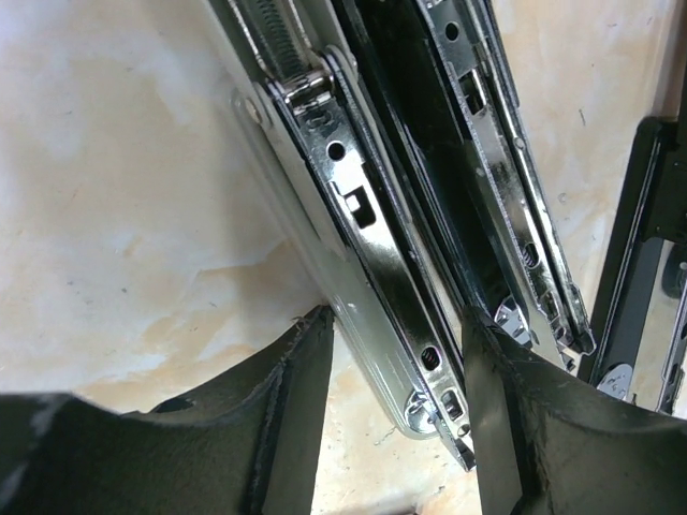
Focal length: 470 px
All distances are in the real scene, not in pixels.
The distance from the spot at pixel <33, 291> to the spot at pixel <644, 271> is 22.0 centimeters.
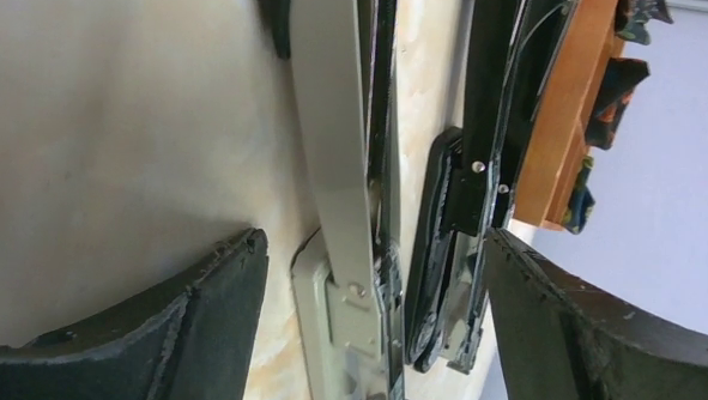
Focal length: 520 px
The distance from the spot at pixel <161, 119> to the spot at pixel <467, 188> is 18.6 centimeters.
